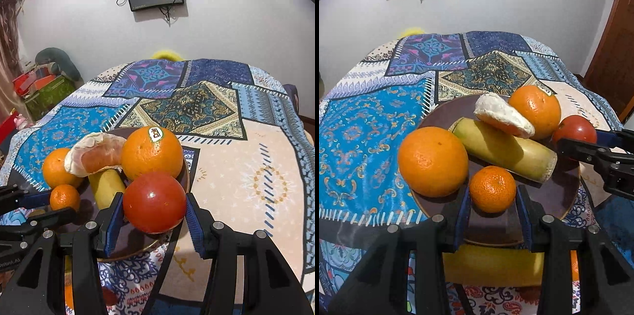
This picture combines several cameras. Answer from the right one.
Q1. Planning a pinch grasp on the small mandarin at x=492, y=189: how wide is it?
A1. 3.5 centimeters

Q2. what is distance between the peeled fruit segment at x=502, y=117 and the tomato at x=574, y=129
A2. 8.0 centimeters

